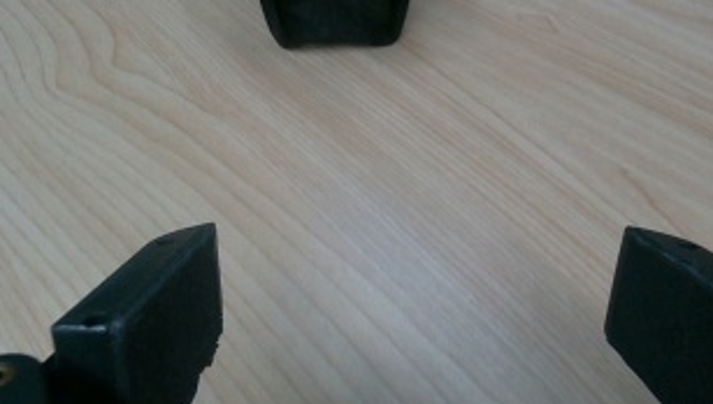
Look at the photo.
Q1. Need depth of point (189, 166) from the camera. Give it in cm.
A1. 19.0 cm.

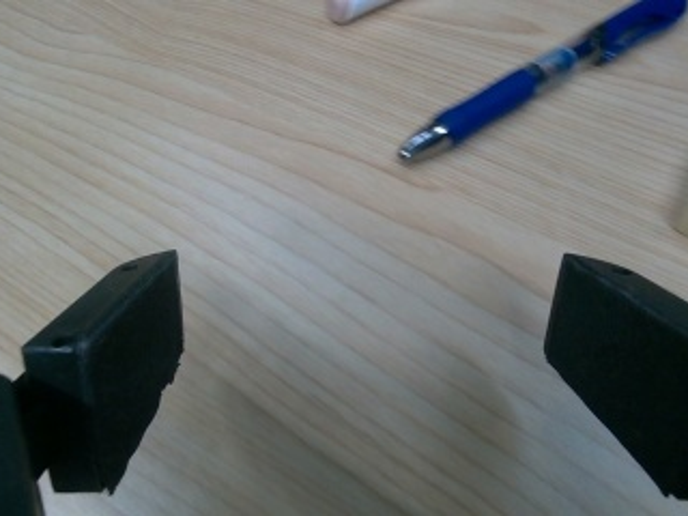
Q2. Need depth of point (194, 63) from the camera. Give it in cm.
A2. 17.5 cm.

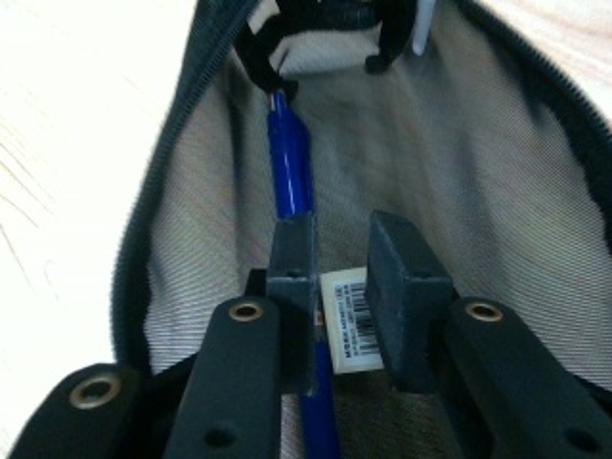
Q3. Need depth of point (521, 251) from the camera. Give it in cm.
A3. 14.4 cm.

